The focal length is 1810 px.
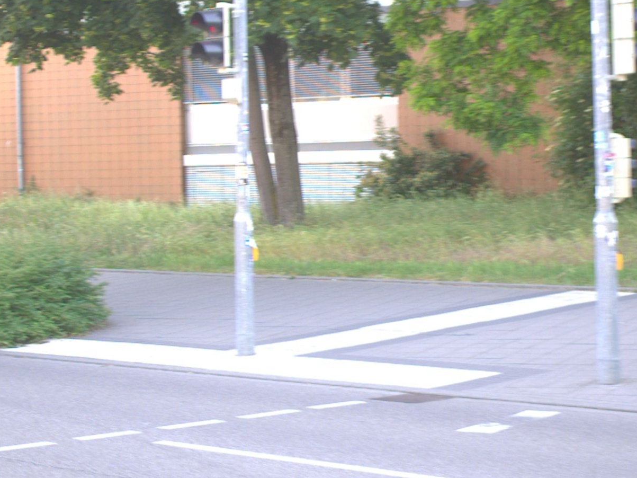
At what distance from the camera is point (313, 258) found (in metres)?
25.9

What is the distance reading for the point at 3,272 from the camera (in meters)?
18.8

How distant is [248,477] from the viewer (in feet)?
32.9

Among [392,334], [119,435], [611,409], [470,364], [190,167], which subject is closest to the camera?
[119,435]

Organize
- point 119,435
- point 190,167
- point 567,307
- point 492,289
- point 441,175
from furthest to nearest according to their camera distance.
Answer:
point 190,167 > point 441,175 > point 492,289 > point 567,307 > point 119,435

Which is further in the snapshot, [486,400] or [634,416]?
[486,400]

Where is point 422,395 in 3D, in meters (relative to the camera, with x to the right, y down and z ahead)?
(0.80, 1.19, 13.97)

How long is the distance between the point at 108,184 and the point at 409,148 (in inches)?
357

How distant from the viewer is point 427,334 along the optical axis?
17779mm

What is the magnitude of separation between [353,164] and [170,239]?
1275cm

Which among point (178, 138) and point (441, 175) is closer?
point (441, 175)

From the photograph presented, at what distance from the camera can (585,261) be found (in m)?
22.1

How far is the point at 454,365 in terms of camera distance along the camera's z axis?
50.9 ft

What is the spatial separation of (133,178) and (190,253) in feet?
53.8

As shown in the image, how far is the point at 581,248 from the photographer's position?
22381mm

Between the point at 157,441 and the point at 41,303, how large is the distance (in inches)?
289

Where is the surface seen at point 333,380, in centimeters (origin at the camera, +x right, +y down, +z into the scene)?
(13, 116, 1498)

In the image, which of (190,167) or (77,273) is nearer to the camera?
(77,273)

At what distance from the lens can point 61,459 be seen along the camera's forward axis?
1083cm

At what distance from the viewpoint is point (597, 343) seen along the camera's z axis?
16405mm

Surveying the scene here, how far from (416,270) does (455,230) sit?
245 cm

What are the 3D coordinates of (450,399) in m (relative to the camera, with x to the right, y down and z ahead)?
(1.00, 1.21, 13.74)

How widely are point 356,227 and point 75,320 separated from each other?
10.1 m
